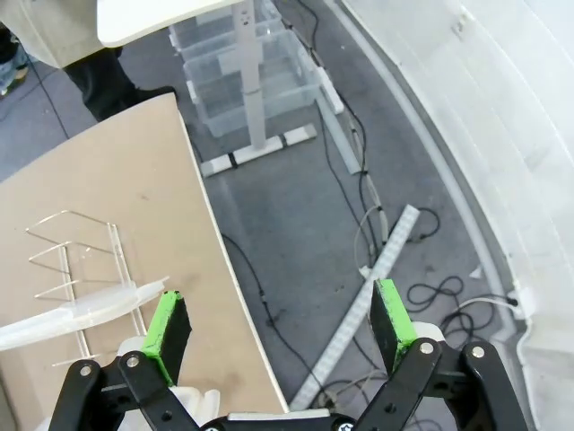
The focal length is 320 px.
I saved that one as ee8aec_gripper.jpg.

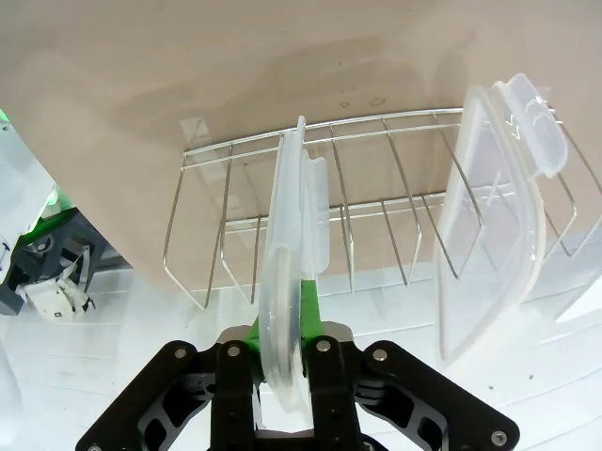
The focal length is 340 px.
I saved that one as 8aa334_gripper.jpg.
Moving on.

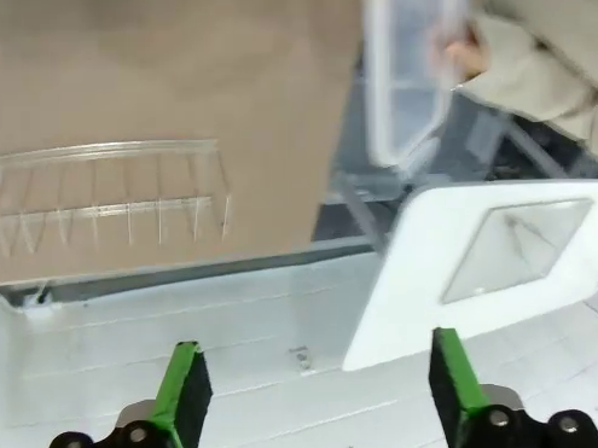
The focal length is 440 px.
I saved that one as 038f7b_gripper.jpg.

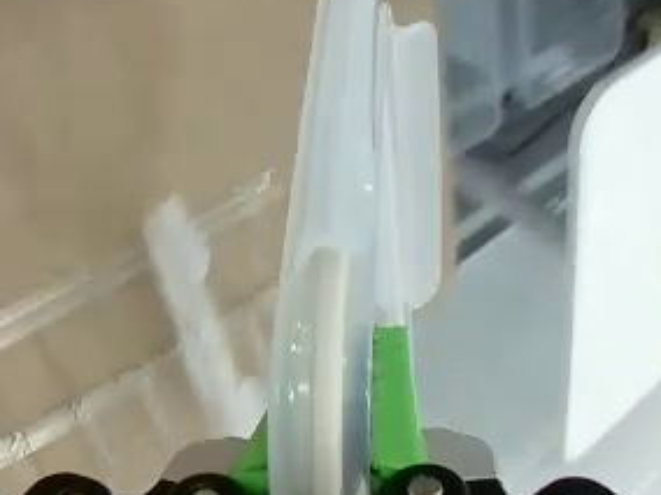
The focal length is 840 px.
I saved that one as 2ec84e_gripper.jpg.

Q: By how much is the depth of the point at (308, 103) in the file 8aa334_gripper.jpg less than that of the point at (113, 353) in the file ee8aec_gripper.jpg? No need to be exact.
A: 4 in
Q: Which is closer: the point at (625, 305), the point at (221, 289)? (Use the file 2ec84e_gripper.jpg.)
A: The point at (221, 289)
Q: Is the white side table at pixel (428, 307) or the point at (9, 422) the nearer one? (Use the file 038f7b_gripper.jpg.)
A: The white side table at pixel (428, 307)
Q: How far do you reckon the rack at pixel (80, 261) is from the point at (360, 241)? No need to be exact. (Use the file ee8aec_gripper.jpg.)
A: About 43 in
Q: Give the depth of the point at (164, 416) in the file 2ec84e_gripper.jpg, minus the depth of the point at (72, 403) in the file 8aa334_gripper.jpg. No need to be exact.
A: -30 in
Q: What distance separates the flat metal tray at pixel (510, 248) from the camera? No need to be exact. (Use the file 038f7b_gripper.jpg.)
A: About 37 in
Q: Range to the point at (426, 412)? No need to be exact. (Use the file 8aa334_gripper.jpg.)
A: About 3 in
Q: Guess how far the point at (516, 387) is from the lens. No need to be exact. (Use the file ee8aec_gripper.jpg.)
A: About 42 in
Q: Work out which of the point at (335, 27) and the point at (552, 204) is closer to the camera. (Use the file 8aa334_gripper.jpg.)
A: The point at (335, 27)
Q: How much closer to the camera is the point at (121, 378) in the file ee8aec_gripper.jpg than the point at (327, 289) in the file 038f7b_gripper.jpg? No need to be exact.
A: 75 in
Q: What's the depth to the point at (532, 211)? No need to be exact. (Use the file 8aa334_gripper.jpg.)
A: About 4 in
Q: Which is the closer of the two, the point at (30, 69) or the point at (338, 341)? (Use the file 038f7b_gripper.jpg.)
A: The point at (30, 69)
